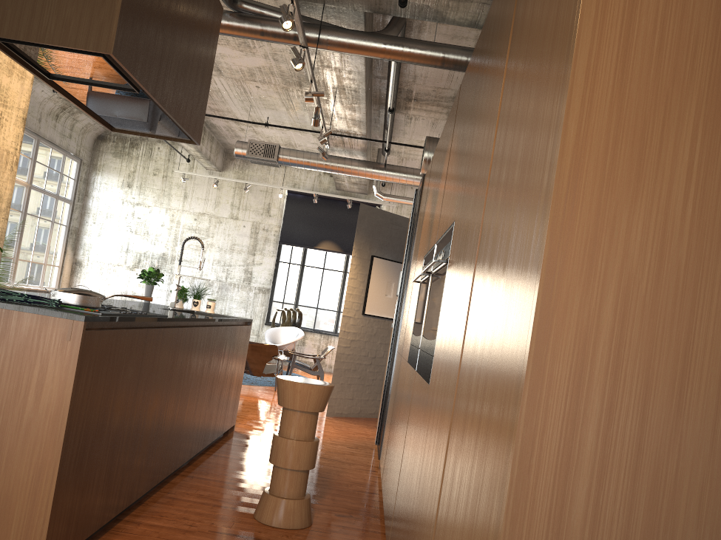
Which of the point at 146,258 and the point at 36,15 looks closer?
the point at 36,15

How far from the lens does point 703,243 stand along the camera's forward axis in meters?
1.34

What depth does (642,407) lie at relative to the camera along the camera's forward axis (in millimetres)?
1316

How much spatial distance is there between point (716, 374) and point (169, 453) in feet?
13.8

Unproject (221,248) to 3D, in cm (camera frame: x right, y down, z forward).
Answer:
(-359, -55, 1694)

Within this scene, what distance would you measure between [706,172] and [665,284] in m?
0.25

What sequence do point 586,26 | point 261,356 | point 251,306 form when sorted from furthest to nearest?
point 251,306
point 261,356
point 586,26

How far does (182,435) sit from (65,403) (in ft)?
7.13

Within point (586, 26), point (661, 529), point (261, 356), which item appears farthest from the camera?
point (261, 356)

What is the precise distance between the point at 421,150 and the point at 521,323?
43.0 feet

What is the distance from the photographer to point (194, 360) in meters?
5.06

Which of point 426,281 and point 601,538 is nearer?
point 601,538

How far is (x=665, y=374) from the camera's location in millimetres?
1321

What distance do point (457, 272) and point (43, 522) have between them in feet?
7.14

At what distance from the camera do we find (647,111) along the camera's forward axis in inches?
53.7

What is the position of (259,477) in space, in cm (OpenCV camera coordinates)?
(-85, 175, 545)

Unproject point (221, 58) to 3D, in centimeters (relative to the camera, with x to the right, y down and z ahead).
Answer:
(-225, -342, 1075)

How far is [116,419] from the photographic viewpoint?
360 centimetres

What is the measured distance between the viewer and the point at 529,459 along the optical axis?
1.31m

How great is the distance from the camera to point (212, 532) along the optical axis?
398 cm

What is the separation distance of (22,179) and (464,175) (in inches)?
540

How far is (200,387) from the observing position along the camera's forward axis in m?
5.39

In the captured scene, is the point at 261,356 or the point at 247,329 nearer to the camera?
the point at 247,329
